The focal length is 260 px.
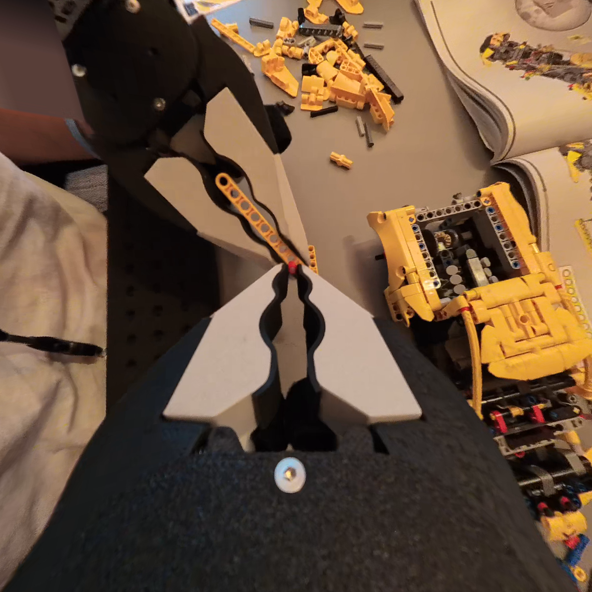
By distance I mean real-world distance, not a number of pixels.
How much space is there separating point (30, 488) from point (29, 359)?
9.3 centimetres

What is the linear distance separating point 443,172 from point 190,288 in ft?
0.91

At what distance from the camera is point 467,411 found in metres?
0.07

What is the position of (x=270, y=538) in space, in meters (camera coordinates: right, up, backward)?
(-0.004, -0.039, -0.042)

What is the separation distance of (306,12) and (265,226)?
1.172 feet

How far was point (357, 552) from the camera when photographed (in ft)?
0.13

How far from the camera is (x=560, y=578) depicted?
4.1 cm

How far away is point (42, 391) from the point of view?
187mm

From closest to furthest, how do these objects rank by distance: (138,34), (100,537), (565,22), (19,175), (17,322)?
1. (100,537)
2. (138,34)
3. (17,322)
4. (19,175)
5. (565,22)

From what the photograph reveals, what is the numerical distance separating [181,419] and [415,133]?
0.34m

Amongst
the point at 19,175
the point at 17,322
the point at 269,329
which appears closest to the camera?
the point at 269,329

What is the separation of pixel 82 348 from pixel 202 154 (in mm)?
183

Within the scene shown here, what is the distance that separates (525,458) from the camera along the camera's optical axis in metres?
0.20

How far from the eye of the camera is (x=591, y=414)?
21.5cm

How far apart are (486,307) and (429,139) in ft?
0.68

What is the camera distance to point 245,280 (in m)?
0.25

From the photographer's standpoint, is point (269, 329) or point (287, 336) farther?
point (287, 336)

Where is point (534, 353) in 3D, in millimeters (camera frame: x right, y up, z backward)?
(150, -36, -165)

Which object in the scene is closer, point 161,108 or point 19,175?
point 161,108

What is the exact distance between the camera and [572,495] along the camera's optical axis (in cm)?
18.2

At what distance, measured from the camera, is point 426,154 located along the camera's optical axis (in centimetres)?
27.8

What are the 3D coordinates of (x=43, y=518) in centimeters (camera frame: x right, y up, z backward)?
(-19.2, -16.9, -19.8)

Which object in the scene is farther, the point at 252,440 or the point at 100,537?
the point at 252,440
